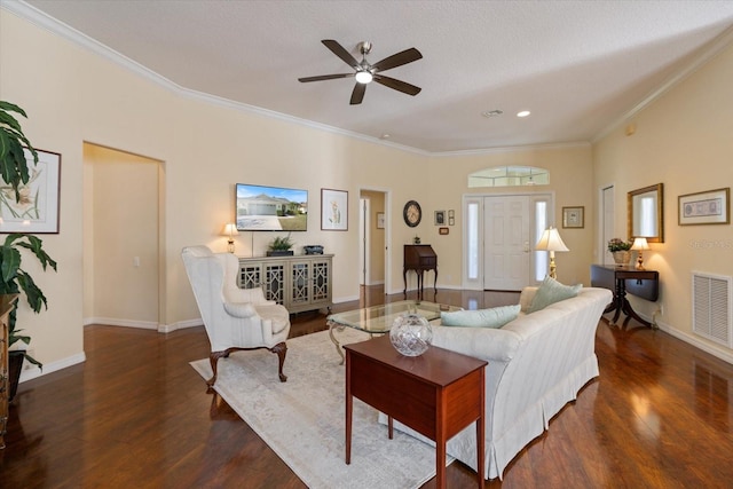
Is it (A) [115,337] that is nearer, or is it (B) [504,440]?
(B) [504,440]

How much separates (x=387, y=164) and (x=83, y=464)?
6.28 metres

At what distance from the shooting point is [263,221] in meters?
5.22

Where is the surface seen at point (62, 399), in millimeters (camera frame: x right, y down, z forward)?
(-2276, 1157, 2600)

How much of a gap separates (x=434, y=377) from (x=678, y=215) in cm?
444

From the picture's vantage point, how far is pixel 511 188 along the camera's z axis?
7531mm

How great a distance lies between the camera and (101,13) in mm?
2934

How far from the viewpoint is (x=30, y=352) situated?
2.94m

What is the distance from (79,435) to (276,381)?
1273mm

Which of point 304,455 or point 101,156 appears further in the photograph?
point 101,156

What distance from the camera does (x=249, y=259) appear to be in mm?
4621

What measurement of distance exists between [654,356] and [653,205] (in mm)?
2201

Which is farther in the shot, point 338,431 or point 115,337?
point 115,337

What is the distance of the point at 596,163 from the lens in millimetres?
6758

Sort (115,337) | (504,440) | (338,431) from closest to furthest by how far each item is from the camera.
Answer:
(504,440), (338,431), (115,337)

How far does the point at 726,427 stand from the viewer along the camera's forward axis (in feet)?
7.30

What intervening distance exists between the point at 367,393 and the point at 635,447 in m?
1.64

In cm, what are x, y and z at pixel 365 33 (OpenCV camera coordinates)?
(-1, -195, 321)

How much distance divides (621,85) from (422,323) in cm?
462

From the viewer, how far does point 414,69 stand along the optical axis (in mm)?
3898

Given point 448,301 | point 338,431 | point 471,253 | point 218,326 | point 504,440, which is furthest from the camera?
point 471,253

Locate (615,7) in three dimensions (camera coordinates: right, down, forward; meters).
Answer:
(2.04, -1.94, 2.84)

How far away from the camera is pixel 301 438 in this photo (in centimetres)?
211
